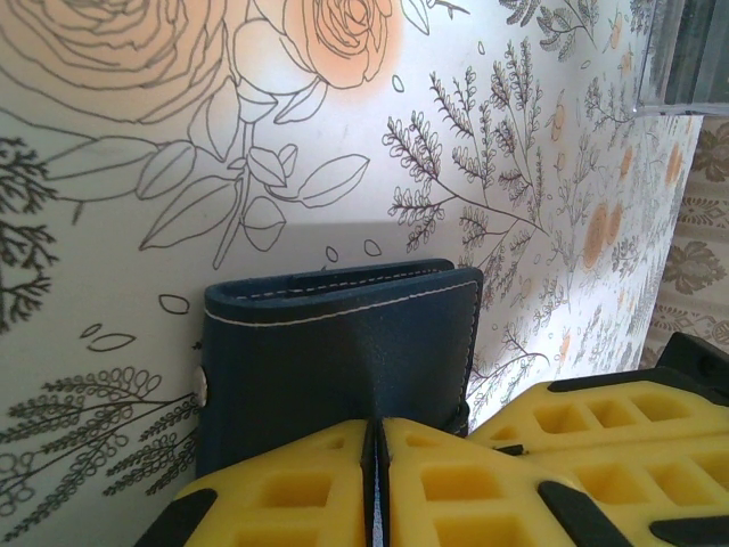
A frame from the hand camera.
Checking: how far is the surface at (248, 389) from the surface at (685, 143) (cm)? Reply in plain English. roughly 51.1 centimetres
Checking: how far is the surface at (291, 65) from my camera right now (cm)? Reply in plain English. I'd say 7.6 centimetres.
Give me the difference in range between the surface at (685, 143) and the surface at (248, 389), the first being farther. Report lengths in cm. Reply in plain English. Roughly 36.0 centimetres farther from the camera.
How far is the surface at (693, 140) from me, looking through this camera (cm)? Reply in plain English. 46.8 centimetres from the camera.
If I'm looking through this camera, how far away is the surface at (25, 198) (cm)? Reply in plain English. I'd say 5.3 centimetres.
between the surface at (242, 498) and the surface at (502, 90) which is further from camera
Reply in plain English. The more distant is the surface at (502, 90).
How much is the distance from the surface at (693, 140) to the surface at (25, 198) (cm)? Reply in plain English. ~58.3 centimetres
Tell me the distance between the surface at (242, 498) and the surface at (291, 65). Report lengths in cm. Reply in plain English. It's about 6.9 centimetres.
